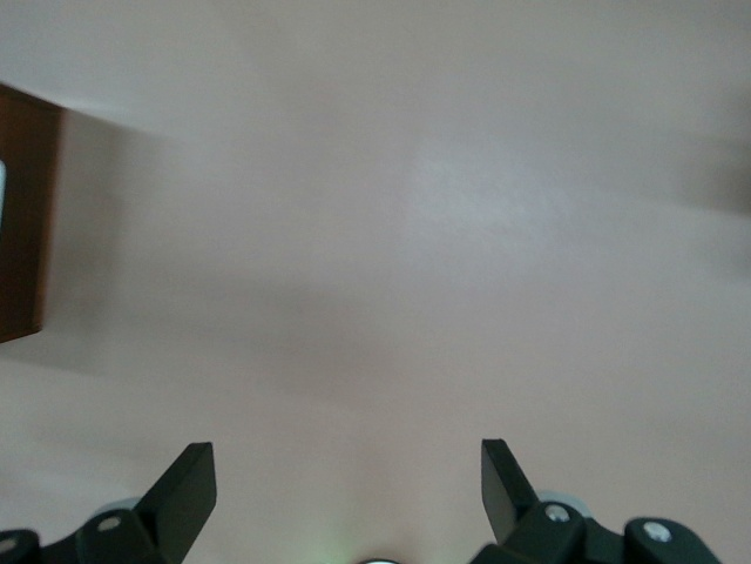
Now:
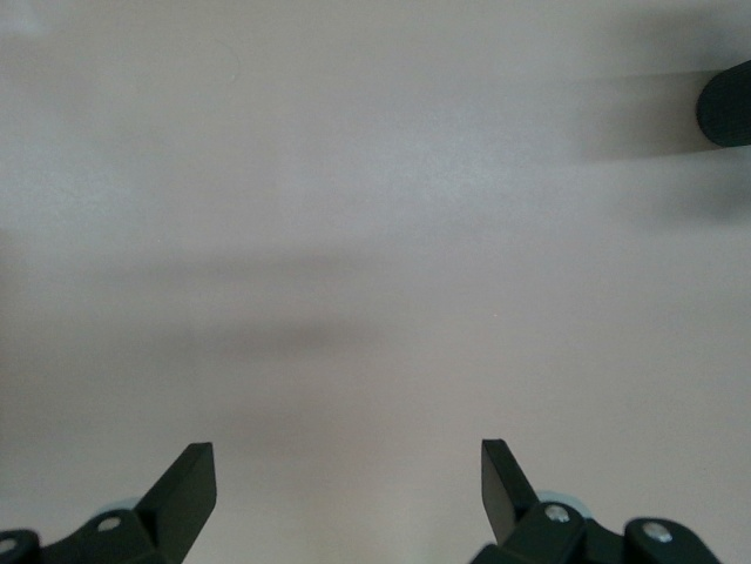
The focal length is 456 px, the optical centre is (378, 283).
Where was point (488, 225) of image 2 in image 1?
[590, 237]
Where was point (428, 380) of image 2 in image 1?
[503, 361]
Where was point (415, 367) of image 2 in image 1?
[495, 346]
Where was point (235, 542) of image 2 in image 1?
[289, 468]
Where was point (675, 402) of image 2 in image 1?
[713, 434]
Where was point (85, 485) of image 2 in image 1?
[170, 383]
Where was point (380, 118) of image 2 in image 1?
[523, 124]
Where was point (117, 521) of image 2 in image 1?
on the gripper
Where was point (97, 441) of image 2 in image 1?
[194, 345]
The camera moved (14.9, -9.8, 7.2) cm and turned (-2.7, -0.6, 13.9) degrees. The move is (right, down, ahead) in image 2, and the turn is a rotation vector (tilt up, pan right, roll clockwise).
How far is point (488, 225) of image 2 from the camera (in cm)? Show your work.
Match in image 1: (590, 237)
Lens distortion: small
Without the rotation = (590, 237) rotated by (2.7, 0.6, -13.9) degrees = (577, 164)
Parallax in x = 577 - 488 = 89 px
Pixels from centre = 577 - 378 = 199 px
Depth = (focal length * move right - pixels from centre * move ahead) / parallax = (456 * 14.9 - 199 * 7.2) / 89 = (6794.4 - 1432.8) / 89 = 5361.6 / 89 = 60.2 cm
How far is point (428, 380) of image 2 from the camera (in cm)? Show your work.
Match in image 1: (503, 361)
Lens distortion: small
Without the rotation = (503, 361) rotated by (2.7, 0.6, -13.9) degrees = (520, 307)
Parallax in x = 520 - 428 = 92 px
Pixels from centre = 520 - 378 = 142 px
Depth = (focal length * move right - pixels from centre * move ahead) / parallax = (456 * 14.9 - 142 * 7.2) / 92 = (6794.4 - 1022.4) / 92 = 5772 / 92 = 62.7 cm
